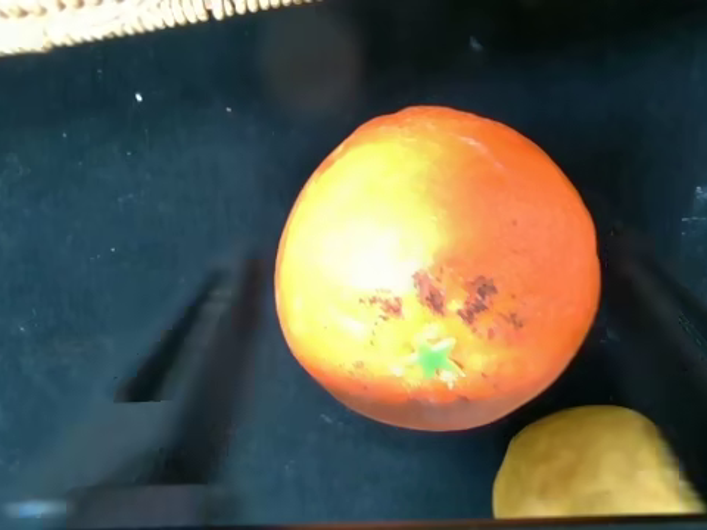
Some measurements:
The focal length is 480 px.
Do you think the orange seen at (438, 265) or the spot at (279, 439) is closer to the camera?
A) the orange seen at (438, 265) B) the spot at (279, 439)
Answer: A
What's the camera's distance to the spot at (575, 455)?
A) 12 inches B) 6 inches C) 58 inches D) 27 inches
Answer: B
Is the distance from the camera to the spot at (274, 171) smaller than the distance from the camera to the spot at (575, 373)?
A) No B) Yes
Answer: B
